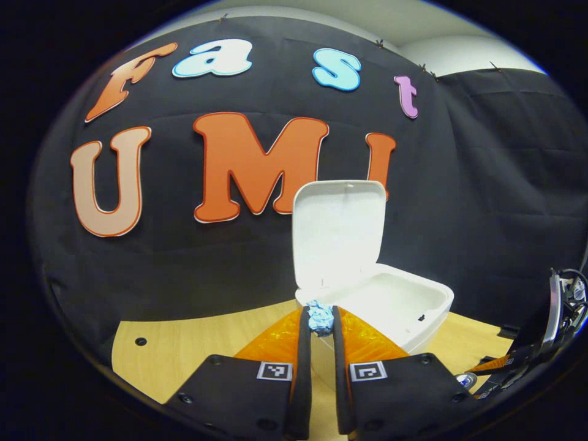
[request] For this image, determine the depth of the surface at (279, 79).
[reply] ~28.8cm
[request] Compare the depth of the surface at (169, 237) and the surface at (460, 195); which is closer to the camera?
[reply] the surface at (169, 237)
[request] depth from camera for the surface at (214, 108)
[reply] ~26.0cm
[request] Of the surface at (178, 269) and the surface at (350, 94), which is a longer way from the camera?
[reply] the surface at (350, 94)
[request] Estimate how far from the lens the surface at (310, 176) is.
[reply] ~35.1cm
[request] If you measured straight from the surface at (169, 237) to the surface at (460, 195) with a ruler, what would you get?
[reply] ~71.9cm
